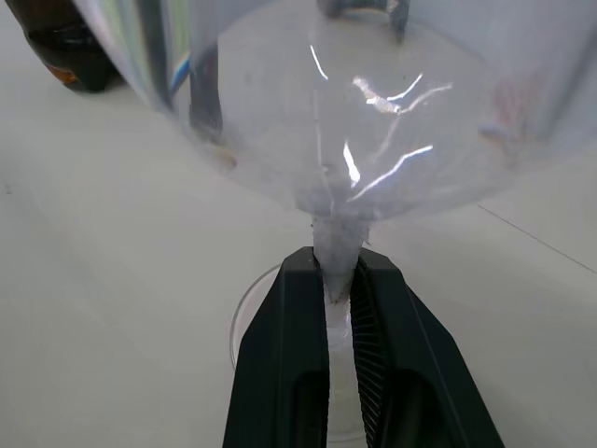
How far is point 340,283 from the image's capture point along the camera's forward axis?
8.4 centimetres

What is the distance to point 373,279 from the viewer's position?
0.074m

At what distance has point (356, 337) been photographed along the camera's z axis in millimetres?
77

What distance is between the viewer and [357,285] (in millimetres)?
79

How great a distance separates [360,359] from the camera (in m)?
0.074

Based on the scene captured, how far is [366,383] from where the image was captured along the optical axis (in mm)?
70

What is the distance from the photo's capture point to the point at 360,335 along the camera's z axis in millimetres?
75

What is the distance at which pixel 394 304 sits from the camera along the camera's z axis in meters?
0.068
